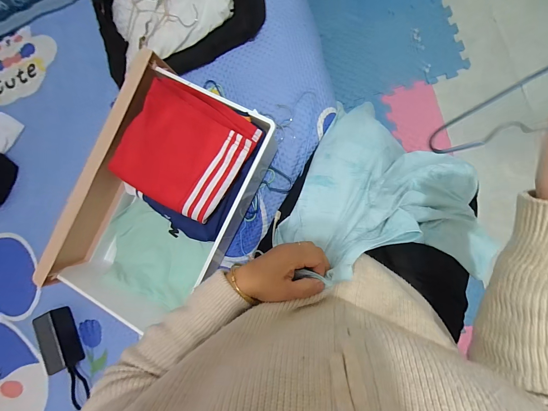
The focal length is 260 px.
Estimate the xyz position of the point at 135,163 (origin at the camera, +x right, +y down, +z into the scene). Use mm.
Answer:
(-234, -70, 446)

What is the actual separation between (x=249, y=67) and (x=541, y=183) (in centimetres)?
53.0

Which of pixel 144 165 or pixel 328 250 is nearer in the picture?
pixel 328 250

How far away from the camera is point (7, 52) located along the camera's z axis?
2.149ft

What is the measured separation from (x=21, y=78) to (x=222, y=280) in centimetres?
75.5

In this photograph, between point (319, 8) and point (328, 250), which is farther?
point (319, 8)

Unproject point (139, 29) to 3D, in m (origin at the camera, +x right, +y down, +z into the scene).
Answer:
(-0.297, -0.389, 0.585)

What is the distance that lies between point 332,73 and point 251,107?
1.779 ft

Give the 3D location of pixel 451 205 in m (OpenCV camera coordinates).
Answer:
(0.319, 0.000, 0.475)

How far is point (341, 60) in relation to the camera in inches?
38.00

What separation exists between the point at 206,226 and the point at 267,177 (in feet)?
0.578

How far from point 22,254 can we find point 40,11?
59.9 centimetres

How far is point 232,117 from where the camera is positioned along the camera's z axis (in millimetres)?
449

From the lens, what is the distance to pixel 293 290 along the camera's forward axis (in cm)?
33.1

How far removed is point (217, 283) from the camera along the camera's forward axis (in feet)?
1.111

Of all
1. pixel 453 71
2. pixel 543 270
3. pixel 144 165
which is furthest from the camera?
pixel 453 71

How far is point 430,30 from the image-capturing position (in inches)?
37.81

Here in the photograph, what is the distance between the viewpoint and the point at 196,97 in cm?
46.3

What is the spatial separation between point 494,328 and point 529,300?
0.049m

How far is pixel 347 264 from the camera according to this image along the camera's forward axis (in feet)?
1.145

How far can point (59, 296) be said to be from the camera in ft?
2.145

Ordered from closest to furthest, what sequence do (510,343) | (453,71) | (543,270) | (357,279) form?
(543,270)
(510,343)
(357,279)
(453,71)

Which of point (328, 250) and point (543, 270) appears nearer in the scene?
point (543, 270)
